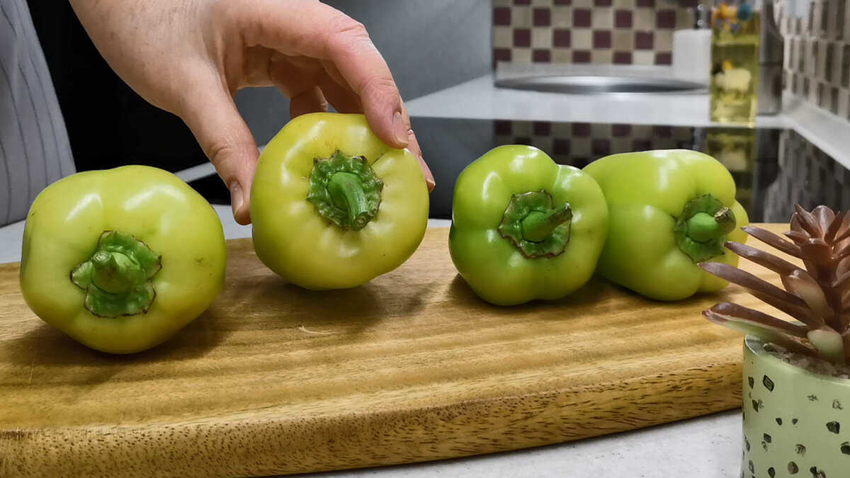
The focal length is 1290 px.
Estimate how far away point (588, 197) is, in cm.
53.1
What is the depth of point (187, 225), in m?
0.478
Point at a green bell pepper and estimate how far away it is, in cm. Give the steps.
Location: (122, 256)
Opposite edges: (21, 265), (225, 249)
Size in the image = √((225 − 21)² + (265 − 249)²) = 205 px
Real size ≈ 7.4 cm
Distance from the camera = focal length × real size / size in the image = 1290 × 7.4 / 205 = 46.6 cm
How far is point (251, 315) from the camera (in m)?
0.522
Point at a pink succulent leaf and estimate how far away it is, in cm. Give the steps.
Location: (760, 333)
Opposite edges: (702, 312), (820, 355)
Size in the image = √((820 − 702)² + (355 − 312)²) = 126 px
Real size ≈ 3.6 cm
Distance from the camera = focal length × real size / size in the image = 1290 × 3.6 / 126 = 36.9 cm
